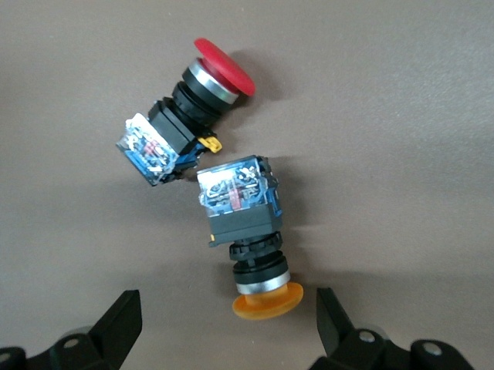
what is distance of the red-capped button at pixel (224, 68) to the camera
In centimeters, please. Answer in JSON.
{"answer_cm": 14}
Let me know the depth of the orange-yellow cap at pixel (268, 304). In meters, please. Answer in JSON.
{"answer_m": 0.15}
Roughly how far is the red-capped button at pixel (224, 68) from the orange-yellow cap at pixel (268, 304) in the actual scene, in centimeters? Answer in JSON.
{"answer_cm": 12}
